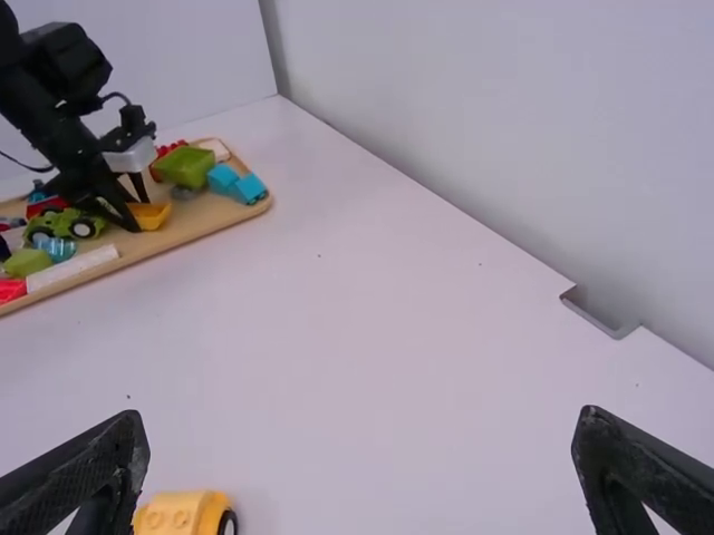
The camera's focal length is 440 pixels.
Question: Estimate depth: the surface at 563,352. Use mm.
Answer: around 367 mm

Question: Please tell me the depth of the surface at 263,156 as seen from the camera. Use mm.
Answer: around 694 mm

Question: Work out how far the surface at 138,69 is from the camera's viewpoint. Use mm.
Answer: around 741 mm

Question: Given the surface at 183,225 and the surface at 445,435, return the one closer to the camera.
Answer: the surface at 445,435

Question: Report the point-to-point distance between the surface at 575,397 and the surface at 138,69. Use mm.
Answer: around 810 mm

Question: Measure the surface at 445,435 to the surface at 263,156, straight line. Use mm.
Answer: around 527 mm

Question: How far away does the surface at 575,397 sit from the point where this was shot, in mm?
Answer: around 335 mm

